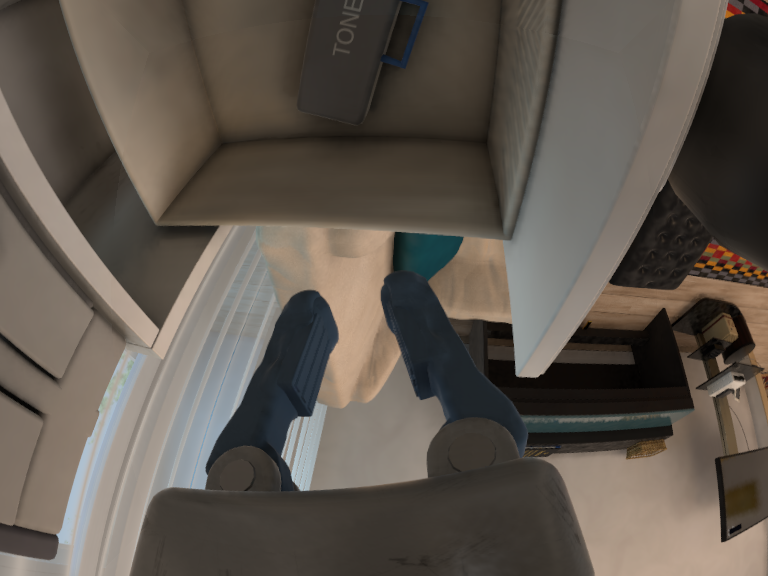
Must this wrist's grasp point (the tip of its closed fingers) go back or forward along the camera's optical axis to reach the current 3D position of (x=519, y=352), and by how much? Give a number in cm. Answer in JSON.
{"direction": "forward", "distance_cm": 9.2}

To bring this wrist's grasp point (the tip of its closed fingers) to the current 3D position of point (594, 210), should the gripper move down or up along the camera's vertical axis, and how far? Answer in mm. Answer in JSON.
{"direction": "up", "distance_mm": 38}

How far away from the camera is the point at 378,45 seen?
0.245 m

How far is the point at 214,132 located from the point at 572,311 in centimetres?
42.1

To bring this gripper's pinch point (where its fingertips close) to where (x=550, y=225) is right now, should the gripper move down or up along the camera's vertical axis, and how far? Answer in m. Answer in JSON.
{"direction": "up", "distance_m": 0.041}

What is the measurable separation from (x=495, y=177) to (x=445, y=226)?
0.085m

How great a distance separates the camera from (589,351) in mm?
2268

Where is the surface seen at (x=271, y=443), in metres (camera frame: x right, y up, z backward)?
(-0.029, -0.040, -0.079)

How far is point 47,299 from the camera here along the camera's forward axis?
133 mm

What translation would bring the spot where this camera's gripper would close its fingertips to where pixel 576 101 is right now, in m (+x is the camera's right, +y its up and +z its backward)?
(0.098, 0.094, -0.005)

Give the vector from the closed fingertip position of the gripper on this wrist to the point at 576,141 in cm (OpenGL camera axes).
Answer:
(9.7, 7.4, -1.0)

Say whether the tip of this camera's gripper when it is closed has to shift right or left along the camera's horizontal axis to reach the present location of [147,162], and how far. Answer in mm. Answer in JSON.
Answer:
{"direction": "left", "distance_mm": 218}

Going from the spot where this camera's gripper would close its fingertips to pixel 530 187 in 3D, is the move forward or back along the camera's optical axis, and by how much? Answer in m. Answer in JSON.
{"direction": "forward", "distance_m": 0.089}

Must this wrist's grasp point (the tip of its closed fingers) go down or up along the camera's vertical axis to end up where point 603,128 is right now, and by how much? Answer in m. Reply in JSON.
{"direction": "up", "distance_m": 0.069}

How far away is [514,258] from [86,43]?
38.7cm

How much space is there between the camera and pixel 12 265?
0.107 m

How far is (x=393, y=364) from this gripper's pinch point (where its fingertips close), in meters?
0.947

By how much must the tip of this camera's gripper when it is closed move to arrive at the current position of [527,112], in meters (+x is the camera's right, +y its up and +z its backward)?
(0.099, 0.117, -0.064)

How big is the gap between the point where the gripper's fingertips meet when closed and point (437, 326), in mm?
36

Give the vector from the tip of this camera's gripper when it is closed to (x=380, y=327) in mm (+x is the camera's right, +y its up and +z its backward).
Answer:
(-2, -115, -950)
